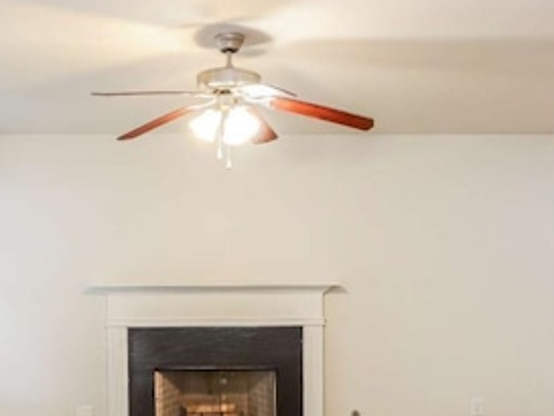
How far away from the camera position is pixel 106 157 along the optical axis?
15.1 feet

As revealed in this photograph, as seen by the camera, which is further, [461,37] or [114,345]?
[114,345]

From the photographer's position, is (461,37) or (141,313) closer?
(461,37)

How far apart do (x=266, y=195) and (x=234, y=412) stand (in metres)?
1.64

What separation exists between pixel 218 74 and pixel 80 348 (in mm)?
2633

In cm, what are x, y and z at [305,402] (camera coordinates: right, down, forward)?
(20, 142, 451)

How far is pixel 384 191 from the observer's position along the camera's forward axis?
15.8 feet

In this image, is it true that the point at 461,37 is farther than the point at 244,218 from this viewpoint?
No

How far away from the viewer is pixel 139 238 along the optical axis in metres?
4.57

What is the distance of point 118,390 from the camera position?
14.3 feet

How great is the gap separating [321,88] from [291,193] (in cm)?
132

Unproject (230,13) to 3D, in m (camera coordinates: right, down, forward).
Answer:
(-0.18, -0.72, 2.46)

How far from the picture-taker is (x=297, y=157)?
4756 millimetres

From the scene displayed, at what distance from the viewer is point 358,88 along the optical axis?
11.7 ft

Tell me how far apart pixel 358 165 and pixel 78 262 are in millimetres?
2181

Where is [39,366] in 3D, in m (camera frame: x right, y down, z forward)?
(-1.73, 1.15, 4.38)

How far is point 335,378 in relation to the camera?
4.64m

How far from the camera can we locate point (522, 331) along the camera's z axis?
4.84 meters

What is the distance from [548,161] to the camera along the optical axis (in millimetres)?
4986

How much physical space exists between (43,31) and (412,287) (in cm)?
323

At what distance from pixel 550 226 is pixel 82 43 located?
147 inches
